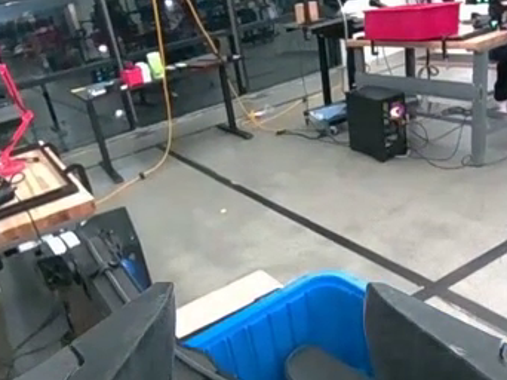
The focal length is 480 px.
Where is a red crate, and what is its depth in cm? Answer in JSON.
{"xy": [418, 21], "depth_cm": 325.3}
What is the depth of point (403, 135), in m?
3.642
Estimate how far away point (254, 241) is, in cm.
300.2
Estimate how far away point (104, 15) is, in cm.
473.4
